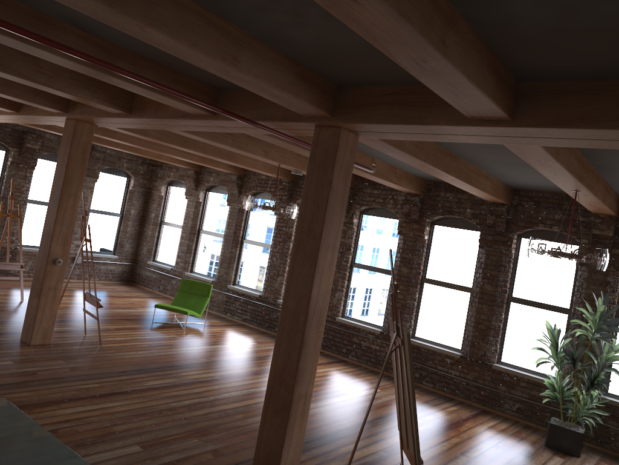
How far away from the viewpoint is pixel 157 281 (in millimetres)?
13241

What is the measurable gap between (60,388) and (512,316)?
6.33 m

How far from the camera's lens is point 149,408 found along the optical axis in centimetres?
570

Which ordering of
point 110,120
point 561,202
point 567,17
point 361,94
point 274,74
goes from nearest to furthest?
point 567,17, point 274,74, point 361,94, point 110,120, point 561,202

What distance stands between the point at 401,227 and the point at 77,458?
273 inches

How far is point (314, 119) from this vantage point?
4586 millimetres

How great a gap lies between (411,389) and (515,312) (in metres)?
4.97

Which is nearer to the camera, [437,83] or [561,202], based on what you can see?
[437,83]

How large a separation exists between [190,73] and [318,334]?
263 centimetres

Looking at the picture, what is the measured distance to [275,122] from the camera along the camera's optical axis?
16.1 feet

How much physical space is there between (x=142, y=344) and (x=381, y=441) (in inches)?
159

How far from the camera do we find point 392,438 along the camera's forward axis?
20.2 ft

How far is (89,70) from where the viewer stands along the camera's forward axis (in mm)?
4371

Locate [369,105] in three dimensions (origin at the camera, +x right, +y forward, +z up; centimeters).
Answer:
(48, 426, 81)

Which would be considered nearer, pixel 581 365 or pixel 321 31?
pixel 321 31

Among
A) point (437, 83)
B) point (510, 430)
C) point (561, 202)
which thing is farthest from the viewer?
point (561, 202)

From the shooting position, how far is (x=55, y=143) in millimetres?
11885

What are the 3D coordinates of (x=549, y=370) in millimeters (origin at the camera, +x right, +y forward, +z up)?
(3511, 7825, -2371)

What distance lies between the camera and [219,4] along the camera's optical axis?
10.5 ft

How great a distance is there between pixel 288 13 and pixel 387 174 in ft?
17.1

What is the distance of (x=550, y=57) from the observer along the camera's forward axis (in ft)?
10.1

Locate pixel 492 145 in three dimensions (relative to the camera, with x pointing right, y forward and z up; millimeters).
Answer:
(1905, 5578, 652)

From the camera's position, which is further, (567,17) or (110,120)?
(110,120)
